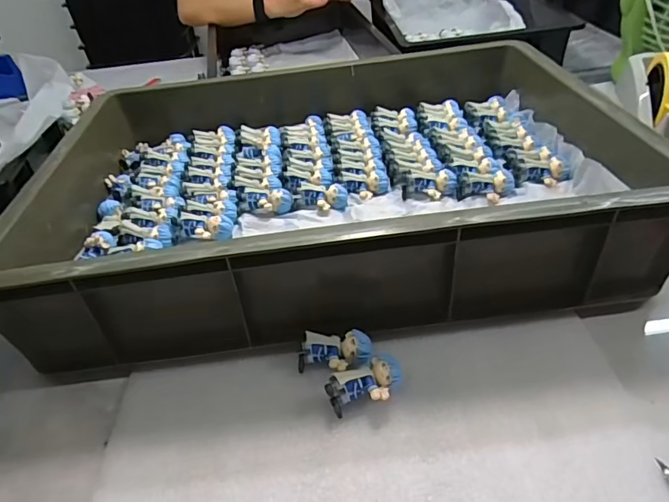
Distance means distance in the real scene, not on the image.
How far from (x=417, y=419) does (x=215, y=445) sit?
15.8cm

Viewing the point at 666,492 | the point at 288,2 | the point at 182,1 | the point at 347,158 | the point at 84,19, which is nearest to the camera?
the point at 666,492

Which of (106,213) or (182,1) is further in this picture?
(182,1)

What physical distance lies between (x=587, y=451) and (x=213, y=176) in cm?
48.1

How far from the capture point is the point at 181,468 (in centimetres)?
35.9

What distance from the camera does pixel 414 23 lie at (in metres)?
1.090

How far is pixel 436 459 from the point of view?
0.347 metres

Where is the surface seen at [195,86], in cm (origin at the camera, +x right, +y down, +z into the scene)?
(-21.0, -24.9, 72.2)

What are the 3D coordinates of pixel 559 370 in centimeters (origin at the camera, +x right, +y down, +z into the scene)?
(18.4, 9.8, 39.6)

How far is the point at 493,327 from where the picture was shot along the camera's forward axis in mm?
440

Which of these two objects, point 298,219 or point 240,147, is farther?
point 240,147

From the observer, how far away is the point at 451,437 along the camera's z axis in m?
0.359

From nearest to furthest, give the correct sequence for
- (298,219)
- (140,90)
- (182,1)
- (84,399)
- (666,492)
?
(666,492)
(84,399)
(298,219)
(140,90)
(182,1)

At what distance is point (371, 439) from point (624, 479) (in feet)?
0.559

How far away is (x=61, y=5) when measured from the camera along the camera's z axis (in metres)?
1.890

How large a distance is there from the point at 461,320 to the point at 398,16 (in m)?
0.855

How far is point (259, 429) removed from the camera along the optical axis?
38.1 cm

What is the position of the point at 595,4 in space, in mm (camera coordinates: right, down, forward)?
(591, -560, 1097)

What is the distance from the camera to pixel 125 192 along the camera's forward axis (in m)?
0.587

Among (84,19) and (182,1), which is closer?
(182,1)

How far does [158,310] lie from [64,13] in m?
2.021

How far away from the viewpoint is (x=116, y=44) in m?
1.861

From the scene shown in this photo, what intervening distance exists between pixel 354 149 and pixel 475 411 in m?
0.362
